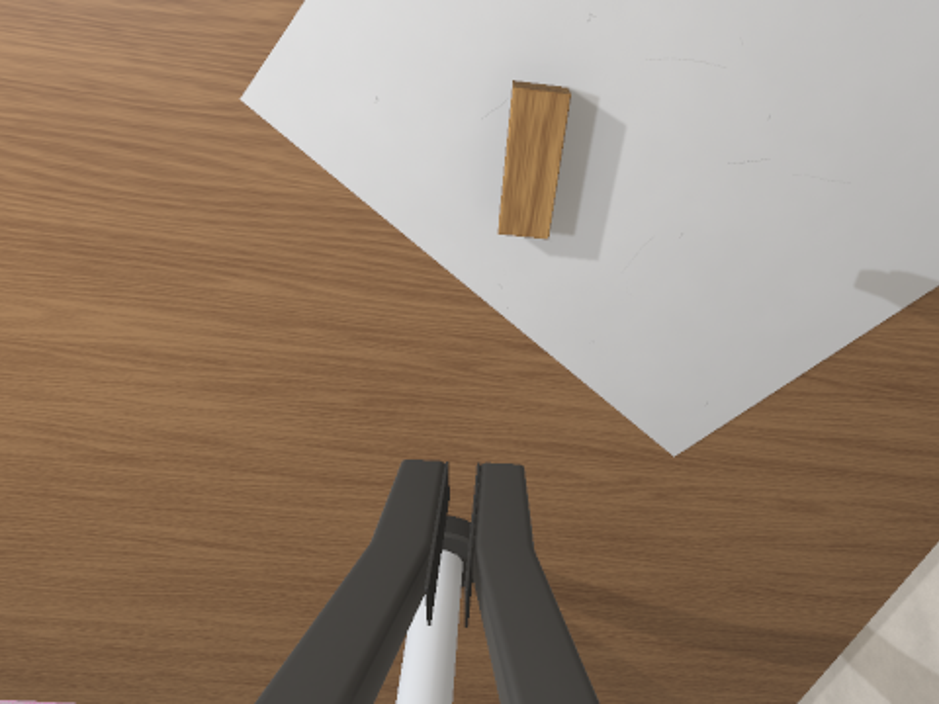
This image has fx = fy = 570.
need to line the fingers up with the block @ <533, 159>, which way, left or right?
Right
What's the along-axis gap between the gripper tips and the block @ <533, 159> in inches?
9.7 inches
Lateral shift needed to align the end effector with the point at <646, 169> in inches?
Right 3.5 inches
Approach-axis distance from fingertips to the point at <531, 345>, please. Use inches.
10.9 inches
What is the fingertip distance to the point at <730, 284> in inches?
13.0 inches
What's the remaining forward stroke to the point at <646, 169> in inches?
10.7 inches
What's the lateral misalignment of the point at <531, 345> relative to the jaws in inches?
Right 0.7 inches
